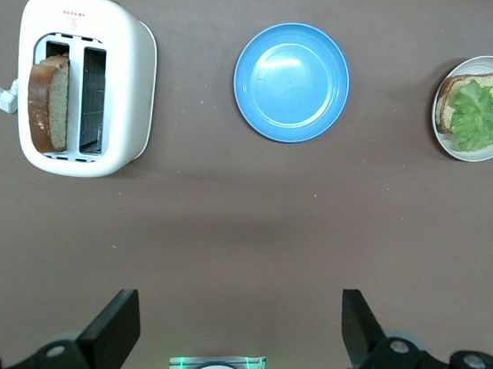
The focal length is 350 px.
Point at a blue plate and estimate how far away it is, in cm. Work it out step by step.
Position in the image: (291, 82)
Edges: (291, 23), (291, 141)
Span in pixels = 141 - 23 = 118 px
Actual span ≈ 19.7 cm
Distance from the camera = focal length × actual span / span in pixels = 350 × 19.7 / 118 = 58.4 cm
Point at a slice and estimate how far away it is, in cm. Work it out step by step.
Position in the image: (48, 93)
Edges: (46, 151), (49, 57)
Span in pixels = √((49 - 46)² + (151 - 57)²) = 94 px
Actual span ≈ 10.4 cm
Distance from the camera = focal length × actual span / span in pixels = 350 × 10.4 / 94 = 38.7 cm
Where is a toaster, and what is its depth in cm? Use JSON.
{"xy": [109, 46], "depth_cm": 40.8}
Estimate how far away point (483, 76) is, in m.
0.628
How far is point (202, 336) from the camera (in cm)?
68.8
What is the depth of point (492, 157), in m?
0.698
